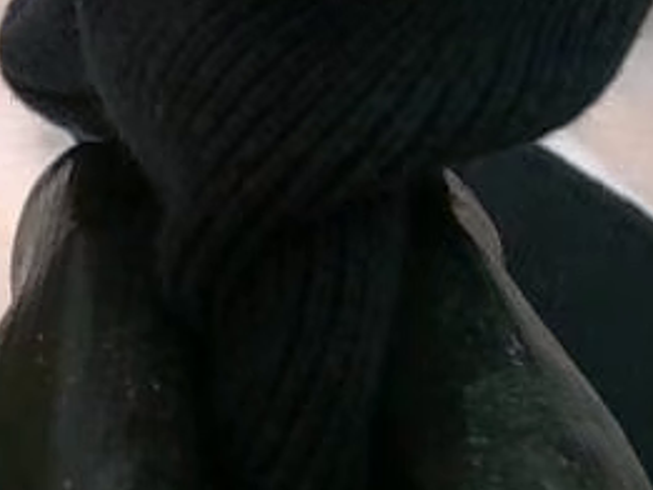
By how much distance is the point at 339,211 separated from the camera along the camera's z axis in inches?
2.34

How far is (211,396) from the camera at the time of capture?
0.060m

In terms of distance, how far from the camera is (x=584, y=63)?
2.50 inches

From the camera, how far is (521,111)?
0.062m

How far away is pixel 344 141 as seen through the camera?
0.188ft

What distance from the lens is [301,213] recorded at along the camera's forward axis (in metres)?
0.058

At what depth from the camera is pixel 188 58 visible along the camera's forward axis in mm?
58

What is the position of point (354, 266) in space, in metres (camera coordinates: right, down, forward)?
(0.001, 0.001, 0.060)

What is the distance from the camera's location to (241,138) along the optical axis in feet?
0.190

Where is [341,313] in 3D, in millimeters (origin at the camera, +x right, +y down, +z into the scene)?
(1, 4, 59)

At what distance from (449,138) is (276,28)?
1.2 centimetres

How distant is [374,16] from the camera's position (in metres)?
0.057

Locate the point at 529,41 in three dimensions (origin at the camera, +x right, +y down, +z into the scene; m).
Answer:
(0.012, -0.012, 0.061)
